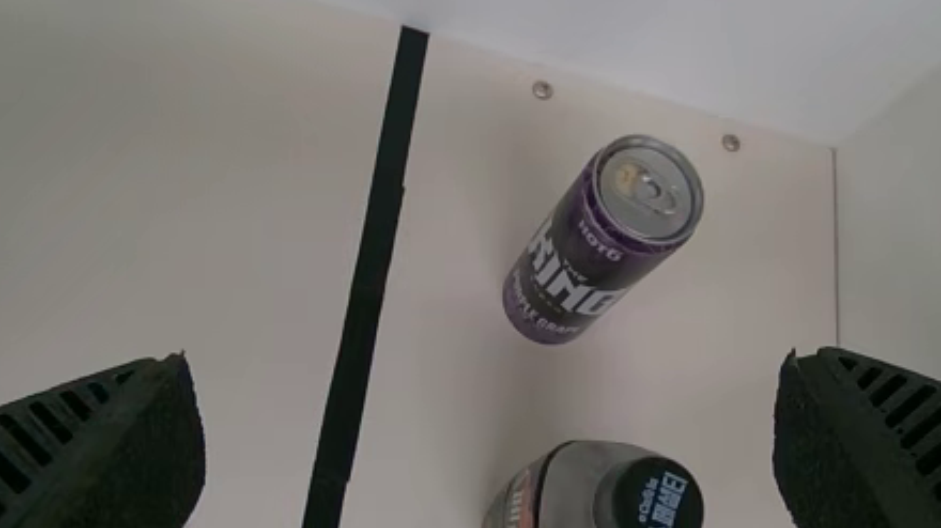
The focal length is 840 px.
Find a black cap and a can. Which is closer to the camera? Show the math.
Black cap: pixel (659, 505), depth ≈ 31.7 cm
Can: pixel (629, 210), depth ≈ 37.2 cm
Compare the depths: 31.7 < 37.2
Closer to the camera: black cap
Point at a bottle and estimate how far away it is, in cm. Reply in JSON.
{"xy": [597, 520], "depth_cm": 32.0}
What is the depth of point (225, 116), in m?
0.488
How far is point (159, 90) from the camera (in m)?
0.481
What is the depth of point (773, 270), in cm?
57.2
